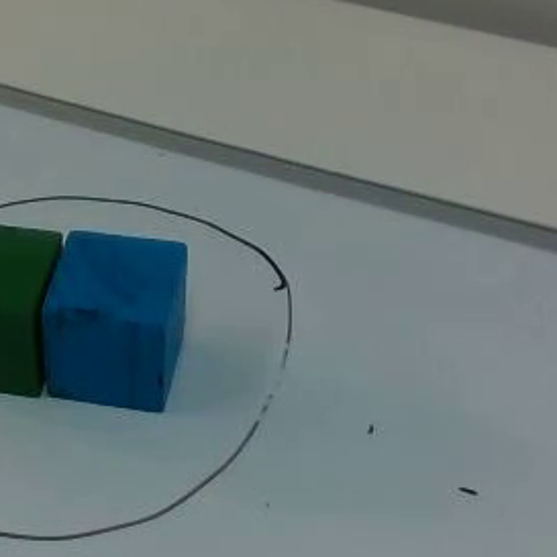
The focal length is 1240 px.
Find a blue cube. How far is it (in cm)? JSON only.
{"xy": [117, 294], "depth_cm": 47.1}
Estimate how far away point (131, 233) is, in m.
0.579
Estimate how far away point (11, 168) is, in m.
0.616
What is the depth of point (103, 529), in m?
0.462
